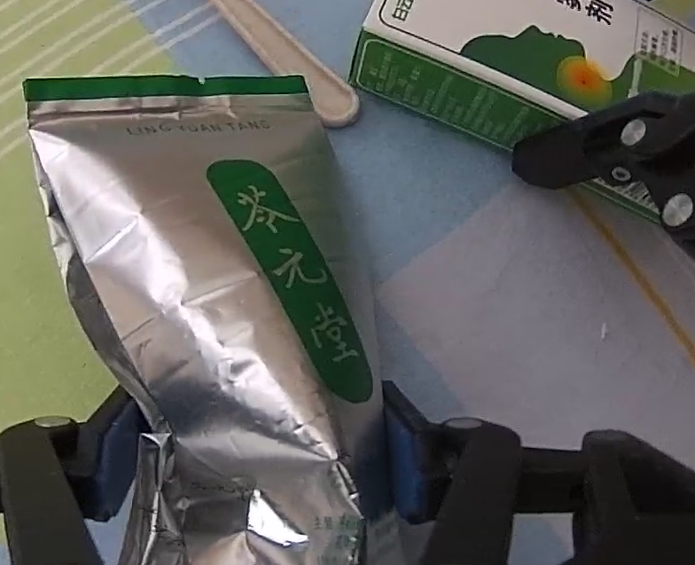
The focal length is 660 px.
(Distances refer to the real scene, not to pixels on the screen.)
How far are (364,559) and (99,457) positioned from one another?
0.168 ft

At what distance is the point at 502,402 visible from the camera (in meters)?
0.180

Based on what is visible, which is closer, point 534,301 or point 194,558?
point 194,558

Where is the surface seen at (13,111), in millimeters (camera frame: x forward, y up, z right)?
(183, 53, -104)

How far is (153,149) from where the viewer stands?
136 mm

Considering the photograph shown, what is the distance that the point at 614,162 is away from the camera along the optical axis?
14.7cm

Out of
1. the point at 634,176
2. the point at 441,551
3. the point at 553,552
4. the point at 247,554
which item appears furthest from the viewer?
the point at 553,552

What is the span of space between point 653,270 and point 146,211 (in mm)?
154

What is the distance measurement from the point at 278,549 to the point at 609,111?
12.1 cm

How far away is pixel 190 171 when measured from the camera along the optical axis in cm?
13.6

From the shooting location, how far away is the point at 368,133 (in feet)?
0.635

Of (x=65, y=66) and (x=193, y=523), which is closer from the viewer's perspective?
(x=193, y=523)

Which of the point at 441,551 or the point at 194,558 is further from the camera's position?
the point at 194,558

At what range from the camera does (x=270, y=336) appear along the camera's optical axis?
121mm

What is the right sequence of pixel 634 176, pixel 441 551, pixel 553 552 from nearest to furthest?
pixel 441 551 < pixel 634 176 < pixel 553 552

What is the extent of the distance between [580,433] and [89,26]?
19.8 centimetres

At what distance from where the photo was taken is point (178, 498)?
125 mm

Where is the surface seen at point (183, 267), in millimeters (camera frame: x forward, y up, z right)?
(122, 3, -31)

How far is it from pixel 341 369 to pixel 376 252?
0.066 metres

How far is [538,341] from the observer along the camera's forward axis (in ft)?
0.608

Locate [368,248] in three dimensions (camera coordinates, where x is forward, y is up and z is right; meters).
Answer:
(0.185, 0.009, 0.006)

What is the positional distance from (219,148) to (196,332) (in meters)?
0.047

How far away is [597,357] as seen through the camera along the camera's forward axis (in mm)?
186
